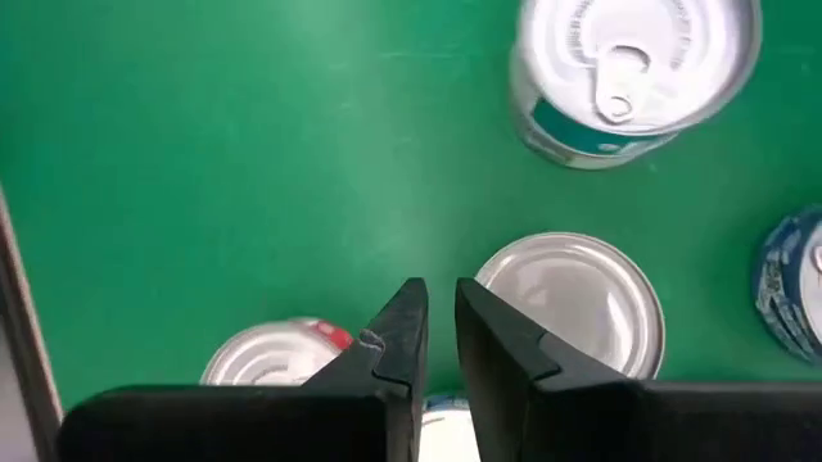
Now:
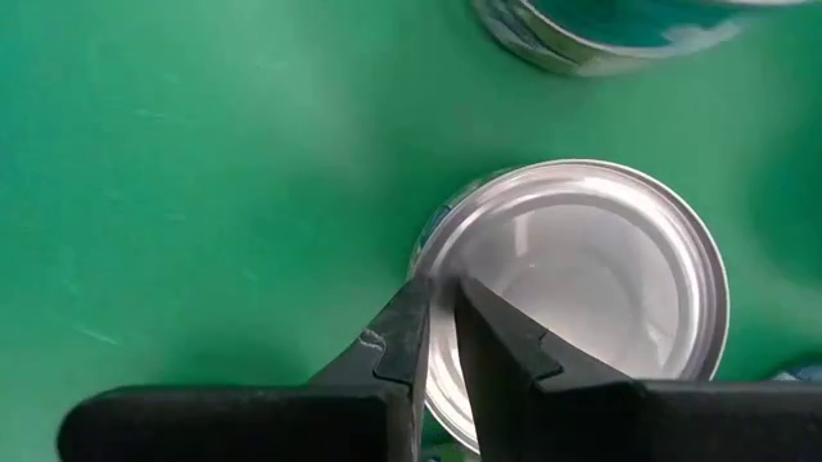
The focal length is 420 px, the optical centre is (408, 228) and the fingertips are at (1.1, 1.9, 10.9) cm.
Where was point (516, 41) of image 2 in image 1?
[533, 142]
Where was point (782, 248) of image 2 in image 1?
[713, 300]
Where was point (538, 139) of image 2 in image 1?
[544, 214]
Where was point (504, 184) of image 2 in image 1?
[517, 245]
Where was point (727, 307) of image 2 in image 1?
[663, 337]
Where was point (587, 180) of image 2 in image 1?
[572, 245]
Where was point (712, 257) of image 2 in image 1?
[654, 303]
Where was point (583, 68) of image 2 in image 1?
[575, 163]
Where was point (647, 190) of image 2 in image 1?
[613, 255]
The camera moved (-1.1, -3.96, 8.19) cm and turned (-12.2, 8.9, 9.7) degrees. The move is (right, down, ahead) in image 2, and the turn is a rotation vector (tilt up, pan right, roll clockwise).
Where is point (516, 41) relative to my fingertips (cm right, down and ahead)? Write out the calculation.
Same point in image 1: (533, 142)
Lens distortion: small
Corrected for the turn = (533, 142) rotated by (12.2, -8.9, -9.7) degrees = (447, 32)
Disparity in x = 447 - 516 = -69 px
Pixels from centre = 447 - 408 = 39 px
Depth = (focal length * move right - pixels from centre * move ahead) / disparity = (420 * (-1.1) - 39 * 8.19) / (-69) = (-462 - 319.41) / (-69) = -781.41 / (-69) = 11.3 cm
Right of the camera = (x - centre x) * depth / focal length = (516 - 408) * 11.3 / 420 = 2.9 cm
Down from the camera = (y - centre y) * depth / focal length = (41 - 228) * 11.3 / 420 = -5.0 cm
From the fingertips = (right, down, depth) - fingertips = (2.9, -5.0, 11.3) - (1.1, 1.9, 10.9) = (1.8, -6.9, 0.4) cm
Between the fingers? no
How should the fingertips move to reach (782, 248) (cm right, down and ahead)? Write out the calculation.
Same point in image 1: (713, 300)
Lens distortion: small
Corrected for the turn = (713, 300) rotated by (12.2, -8.9, -9.7) degrees = (622, 165)
Disparity in x = 622 - 782 = -160 px
Pixels from centre = 622 - 408 = 214 px
Depth = (focal length * move right - pixels from centre * move ahead) / disparity = (420 * (-1.1) - 214 * 8.19) / (-160) = (-462 - 1752.66) / (-160) = -2214.66 / (-160) = 13.8 cm
Right of the camera ~ 12.5 cm
Down from the camera ~ 0.7 cm
From the fingertips = (right, down, depth) - fingertips = (12.5, 0.7, 13.8) - (1.1, 1.9, 10.9) = (11.4, -1.2, 2.9) cm
Between the fingers? no
